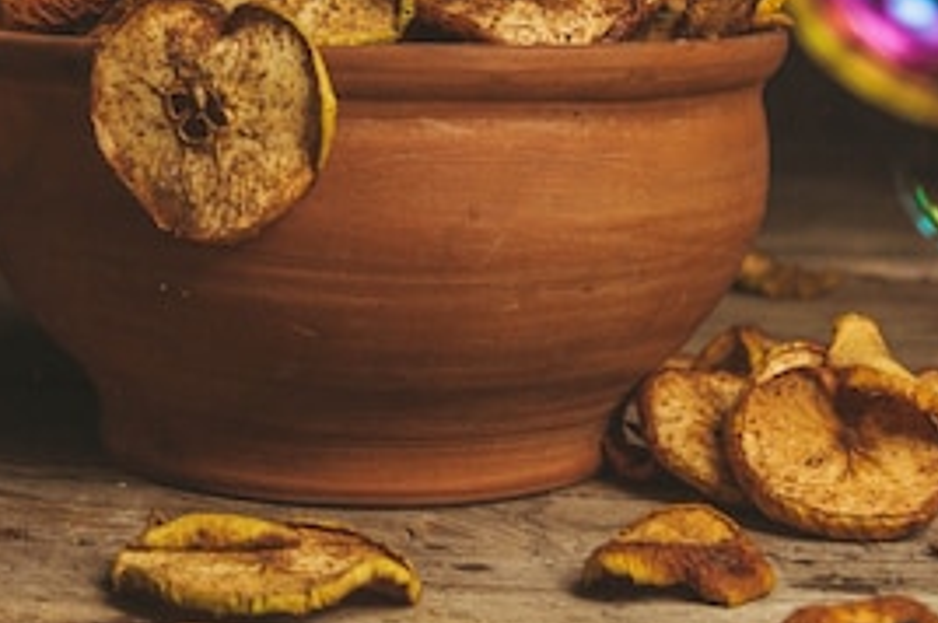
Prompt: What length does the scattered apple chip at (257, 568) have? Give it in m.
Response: ~0.059m

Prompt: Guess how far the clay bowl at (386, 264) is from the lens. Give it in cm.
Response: ~75.4cm

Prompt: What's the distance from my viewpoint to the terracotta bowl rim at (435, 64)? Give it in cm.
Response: ~74.6cm

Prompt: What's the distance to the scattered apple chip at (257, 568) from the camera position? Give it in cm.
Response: ~71.5cm

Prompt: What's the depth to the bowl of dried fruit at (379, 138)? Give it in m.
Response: ~0.751m

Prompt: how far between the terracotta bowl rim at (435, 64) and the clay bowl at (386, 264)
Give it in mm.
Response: ~42mm

